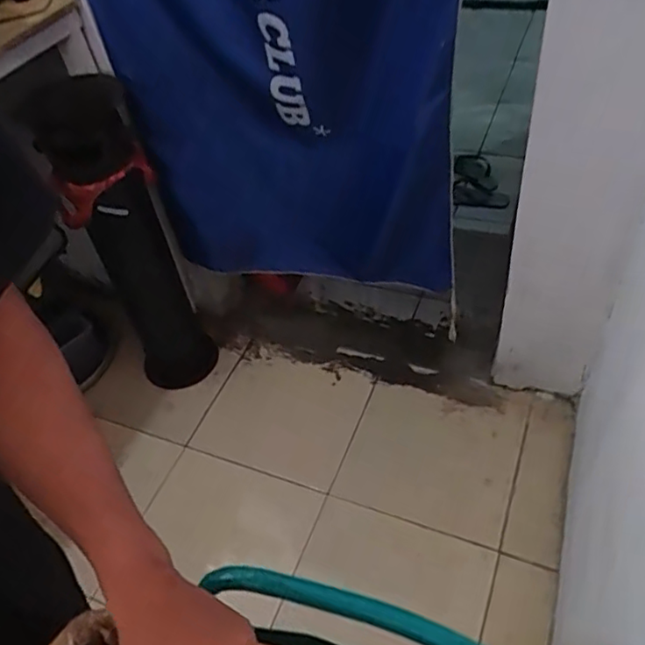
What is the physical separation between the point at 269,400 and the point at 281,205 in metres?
0.535

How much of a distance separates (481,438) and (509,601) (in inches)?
14.40

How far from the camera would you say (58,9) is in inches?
45.46

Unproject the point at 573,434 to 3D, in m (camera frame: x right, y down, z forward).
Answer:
(0.574, 0.256, 1.379)

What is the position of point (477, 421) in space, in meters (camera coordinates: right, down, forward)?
(0.385, 0.246, 1.502)

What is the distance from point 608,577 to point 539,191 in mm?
801

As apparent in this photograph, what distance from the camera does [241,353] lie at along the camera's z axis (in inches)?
67.74

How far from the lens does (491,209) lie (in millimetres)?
1965

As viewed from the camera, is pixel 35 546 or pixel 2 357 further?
pixel 35 546

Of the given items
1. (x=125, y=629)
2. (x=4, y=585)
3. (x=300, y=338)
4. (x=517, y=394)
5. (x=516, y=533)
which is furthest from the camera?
(x=300, y=338)

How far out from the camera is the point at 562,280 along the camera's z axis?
133.9cm

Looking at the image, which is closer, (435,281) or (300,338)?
(435,281)

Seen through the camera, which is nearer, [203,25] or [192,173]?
[203,25]

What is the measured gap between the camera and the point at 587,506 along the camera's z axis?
1285 mm

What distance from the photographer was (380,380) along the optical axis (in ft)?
5.291

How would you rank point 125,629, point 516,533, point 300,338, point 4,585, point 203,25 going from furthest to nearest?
point 300,338, point 516,533, point 203,25, point 4,585, point 125,629

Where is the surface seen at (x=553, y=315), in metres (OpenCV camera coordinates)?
(0.536, -0.015, 1.399)

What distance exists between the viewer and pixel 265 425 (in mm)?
1556

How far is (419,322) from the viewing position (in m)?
1.712

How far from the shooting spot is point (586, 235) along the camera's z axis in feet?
4.033

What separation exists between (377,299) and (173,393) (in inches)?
24.95

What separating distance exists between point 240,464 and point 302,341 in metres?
0.480

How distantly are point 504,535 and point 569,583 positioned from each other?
6.22 inches
